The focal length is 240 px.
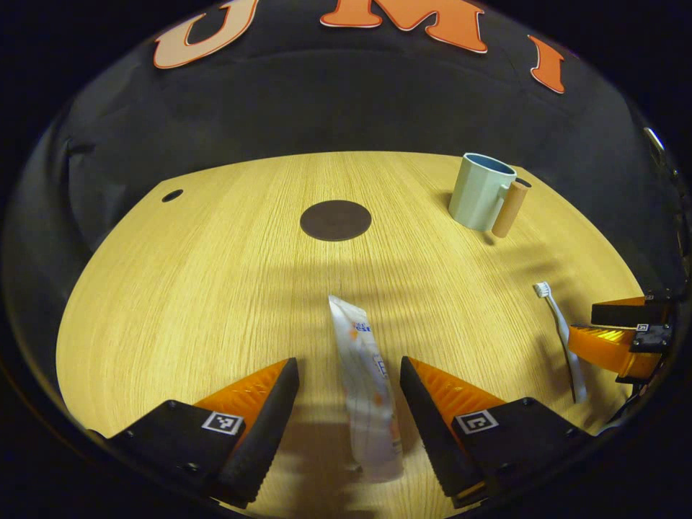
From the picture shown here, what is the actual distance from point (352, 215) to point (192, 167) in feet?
1.497

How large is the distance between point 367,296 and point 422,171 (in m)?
0.318

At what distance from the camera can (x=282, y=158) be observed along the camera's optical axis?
0.441m

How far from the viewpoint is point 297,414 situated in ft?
0.419

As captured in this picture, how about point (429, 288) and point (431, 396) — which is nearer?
point (431, 396)

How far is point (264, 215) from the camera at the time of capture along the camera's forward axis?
29.1 centimetres

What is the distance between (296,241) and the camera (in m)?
0.253

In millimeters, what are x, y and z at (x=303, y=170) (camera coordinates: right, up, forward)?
(-79, 186, 391)

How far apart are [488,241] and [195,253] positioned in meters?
0.368

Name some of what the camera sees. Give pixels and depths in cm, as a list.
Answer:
- white toothpaste tube (364, 389): 13.8 cm

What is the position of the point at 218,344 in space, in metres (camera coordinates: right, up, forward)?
(-0.111, -0.083, 0.166)

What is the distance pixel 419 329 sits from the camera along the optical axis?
0.580ft

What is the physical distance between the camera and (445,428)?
64mm

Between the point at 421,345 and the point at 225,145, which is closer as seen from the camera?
the point at 421,345

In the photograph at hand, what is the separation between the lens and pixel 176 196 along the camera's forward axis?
0.362 meters

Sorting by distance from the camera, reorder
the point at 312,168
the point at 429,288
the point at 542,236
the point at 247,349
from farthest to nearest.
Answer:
the point at 312,168, the point at 542,236, the point at 429,288, the point at 247,349

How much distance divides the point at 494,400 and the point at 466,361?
0.271ft

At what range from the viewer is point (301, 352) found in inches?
6.50
